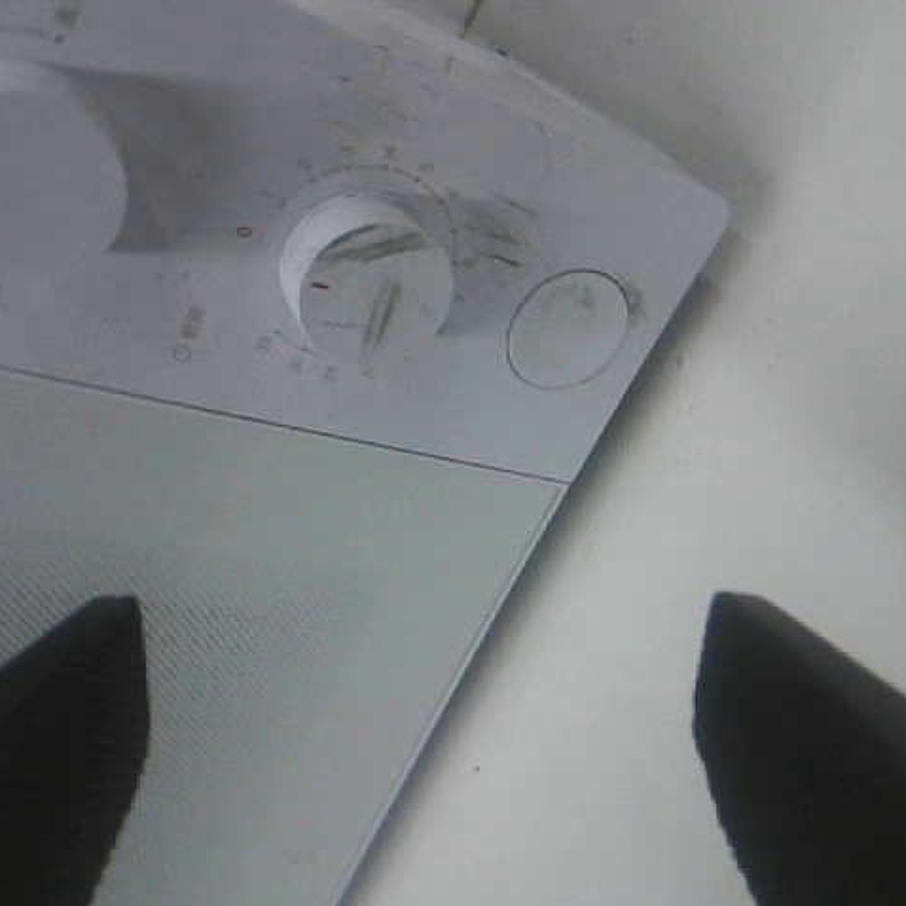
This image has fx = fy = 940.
Query: Which way and how far, on each of its three axes, should the hand travel to reach the round dial at pixel (366,275)? Round it.
Result: Estimate: 0 inches to the left, 1 inch up and 4 inches forward.
Query: Which way and how far, on each of its three axes, should the hand travel to reach the round button at pixel (567,330)? Round it.
Result: Estimate: 2 inches to the right, 0 inches up and 5 inches forward.
